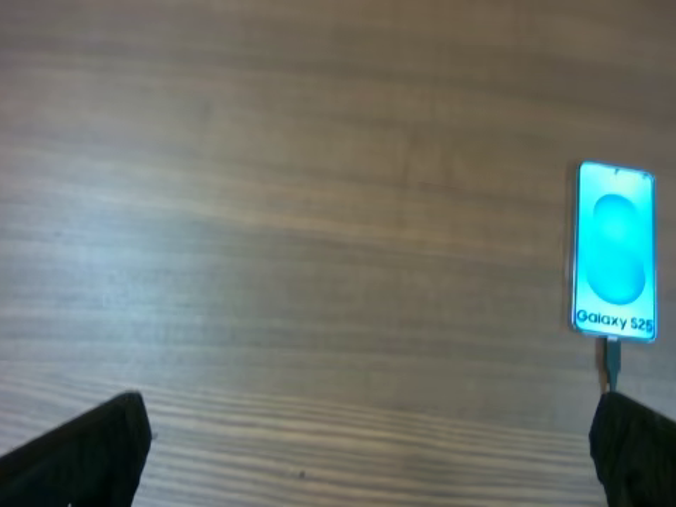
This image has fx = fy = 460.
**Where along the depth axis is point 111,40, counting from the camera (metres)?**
about 0.392 m

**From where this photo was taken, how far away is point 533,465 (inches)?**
about 12.8 in

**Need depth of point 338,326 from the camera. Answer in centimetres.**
about 34.3 cm

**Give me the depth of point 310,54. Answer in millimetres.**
about 398 mm

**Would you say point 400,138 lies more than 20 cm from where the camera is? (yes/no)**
yes

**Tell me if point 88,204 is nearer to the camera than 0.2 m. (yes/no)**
no

